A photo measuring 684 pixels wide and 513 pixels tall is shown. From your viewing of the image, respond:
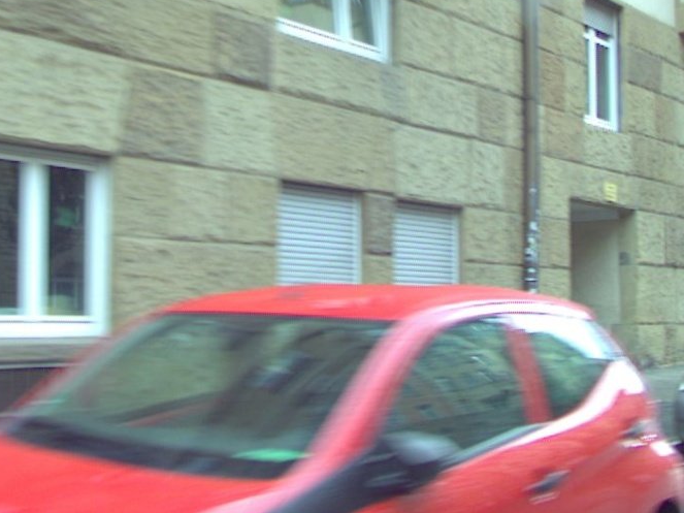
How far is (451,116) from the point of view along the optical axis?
39.5 feet

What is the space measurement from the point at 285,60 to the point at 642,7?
28.1 ft

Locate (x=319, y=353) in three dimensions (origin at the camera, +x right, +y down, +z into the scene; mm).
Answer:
(-105, 386, 4302)

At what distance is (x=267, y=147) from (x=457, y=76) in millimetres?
3485

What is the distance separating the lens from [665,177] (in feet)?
55.6

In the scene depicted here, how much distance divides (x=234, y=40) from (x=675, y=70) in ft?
33.1

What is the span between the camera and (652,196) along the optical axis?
16.4m

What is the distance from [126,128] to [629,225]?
10.2 meters

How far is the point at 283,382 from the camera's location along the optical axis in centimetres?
444

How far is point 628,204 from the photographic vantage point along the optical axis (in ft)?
53.6

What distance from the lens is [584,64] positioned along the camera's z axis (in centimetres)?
1478

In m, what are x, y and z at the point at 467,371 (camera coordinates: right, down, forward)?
(0.44, 0.41, 3.98)

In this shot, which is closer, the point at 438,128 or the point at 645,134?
the point at 438,128

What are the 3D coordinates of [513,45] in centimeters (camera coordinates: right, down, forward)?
(199, -246, 1324)

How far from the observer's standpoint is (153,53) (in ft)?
27.4

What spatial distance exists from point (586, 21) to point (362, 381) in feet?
38.2

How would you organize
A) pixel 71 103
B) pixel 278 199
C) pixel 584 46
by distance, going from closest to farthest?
pixel 71 103
pixel 278 199
pixel 584 46

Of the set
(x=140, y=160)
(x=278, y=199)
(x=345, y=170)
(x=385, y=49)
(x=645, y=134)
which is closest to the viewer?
(x=140, y=160)

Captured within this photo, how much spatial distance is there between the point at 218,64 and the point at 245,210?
1257 mm

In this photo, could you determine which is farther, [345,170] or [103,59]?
[345,170]

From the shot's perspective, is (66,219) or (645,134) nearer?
(66,219)

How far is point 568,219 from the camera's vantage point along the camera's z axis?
1686 cm

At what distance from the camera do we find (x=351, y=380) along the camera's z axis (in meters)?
5.10
